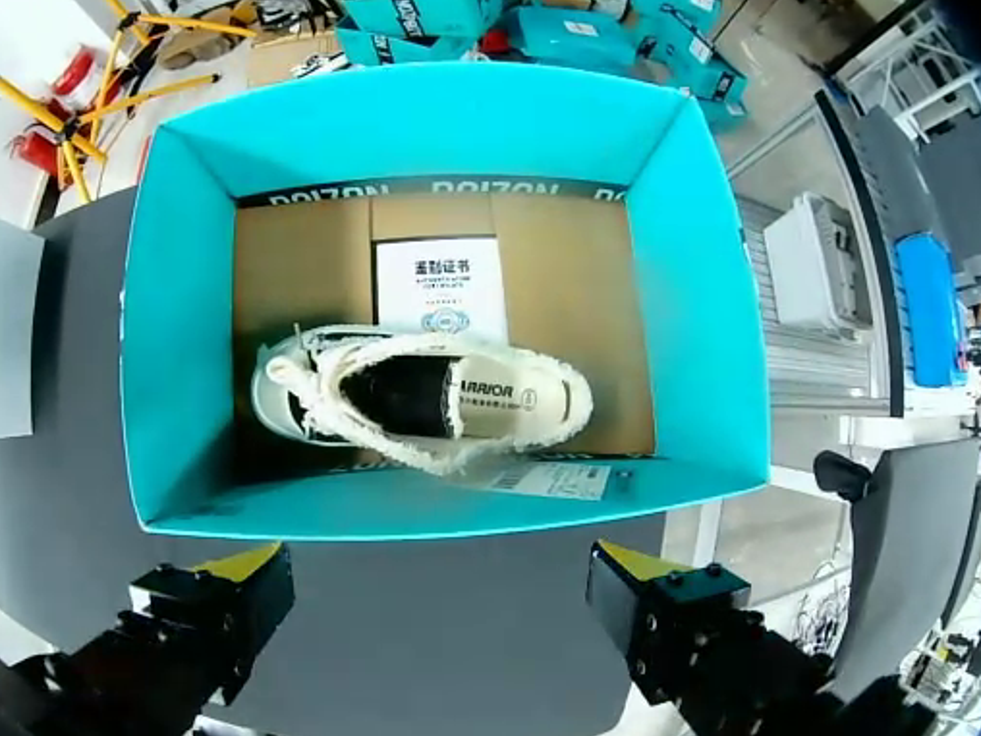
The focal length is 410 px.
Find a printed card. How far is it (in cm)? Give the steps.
Location: (425, 281)
Endpoints: (375, 287), (503, 287)
Size in pixels = 503 - 375 = 128 px
True size ≈ 11.2 cm
Depth = focal length × true size / size in pixels = 410 × 11.2 / 128 = 35.9 cm
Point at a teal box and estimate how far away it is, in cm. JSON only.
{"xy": [172, 337], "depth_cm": 24.3}
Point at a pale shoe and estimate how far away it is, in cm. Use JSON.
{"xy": [421, 395], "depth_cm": 28.3}
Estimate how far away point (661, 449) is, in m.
0.328
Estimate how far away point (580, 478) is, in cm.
26.1
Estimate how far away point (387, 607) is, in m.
0.350
